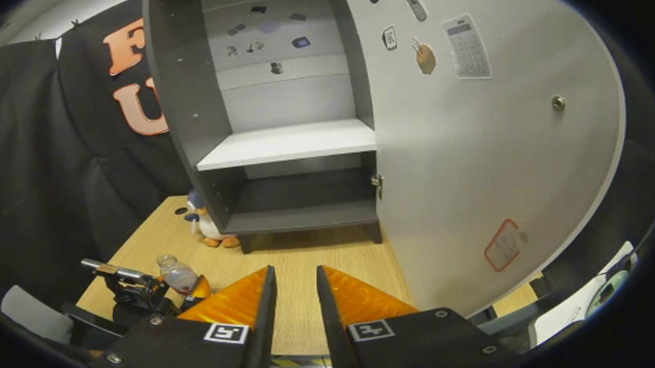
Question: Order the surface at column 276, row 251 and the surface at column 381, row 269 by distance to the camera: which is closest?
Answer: surface at column 381, row 269

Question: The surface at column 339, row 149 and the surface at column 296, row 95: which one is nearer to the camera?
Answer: surface at column 339, row 149

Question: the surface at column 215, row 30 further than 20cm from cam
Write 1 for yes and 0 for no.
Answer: 1

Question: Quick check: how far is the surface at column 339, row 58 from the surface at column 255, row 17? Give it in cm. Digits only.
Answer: 31.7

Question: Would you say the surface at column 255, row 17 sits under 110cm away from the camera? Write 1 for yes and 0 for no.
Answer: 1

